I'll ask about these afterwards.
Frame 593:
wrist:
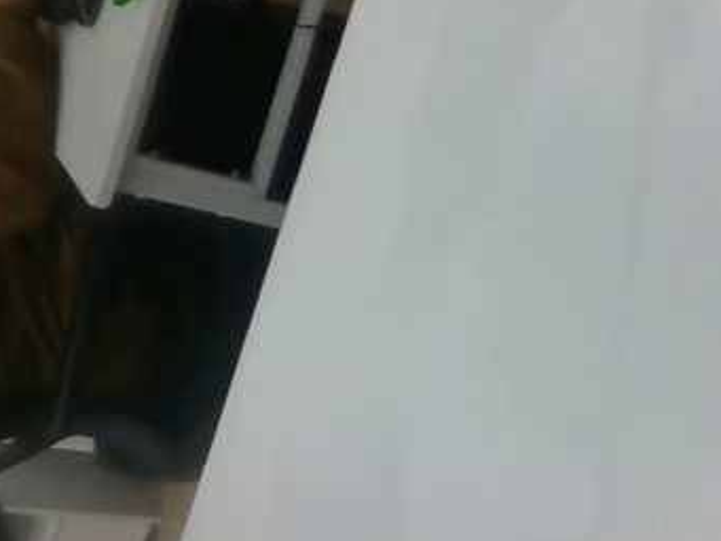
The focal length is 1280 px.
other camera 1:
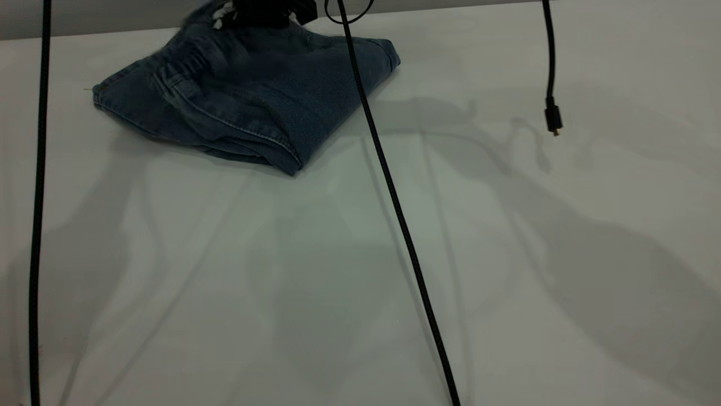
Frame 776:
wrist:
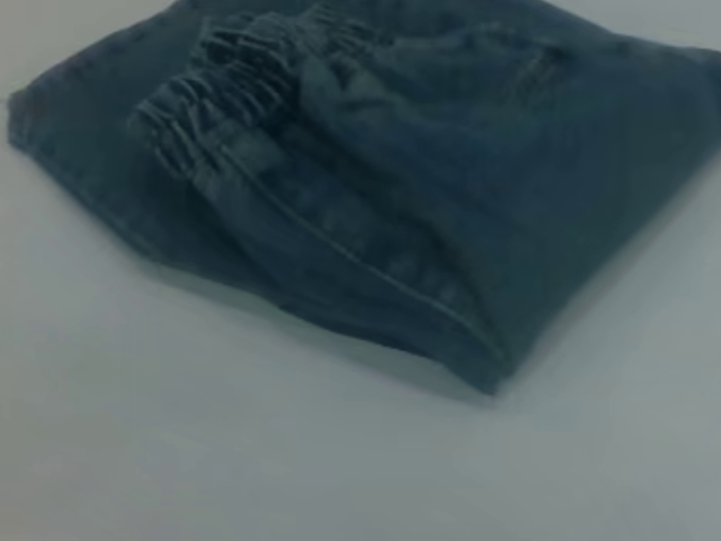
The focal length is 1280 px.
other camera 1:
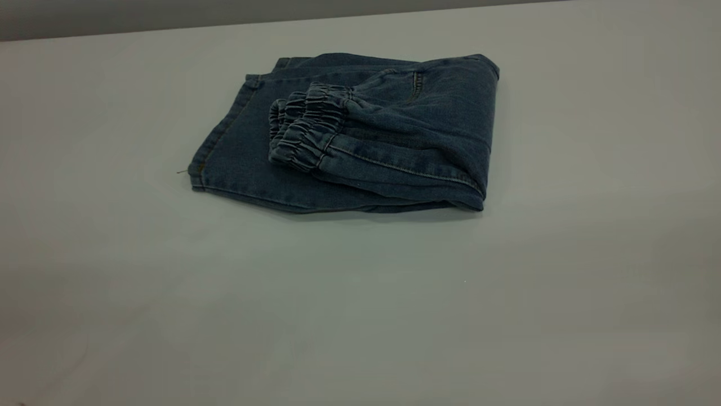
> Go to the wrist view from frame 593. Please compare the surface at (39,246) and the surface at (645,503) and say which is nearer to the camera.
The surface at (645,503).
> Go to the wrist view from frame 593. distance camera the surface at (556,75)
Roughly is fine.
Approx. 18 in.
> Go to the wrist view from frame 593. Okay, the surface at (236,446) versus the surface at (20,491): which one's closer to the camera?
The surface at (236,446).
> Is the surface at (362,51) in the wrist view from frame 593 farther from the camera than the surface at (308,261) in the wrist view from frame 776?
Yes.
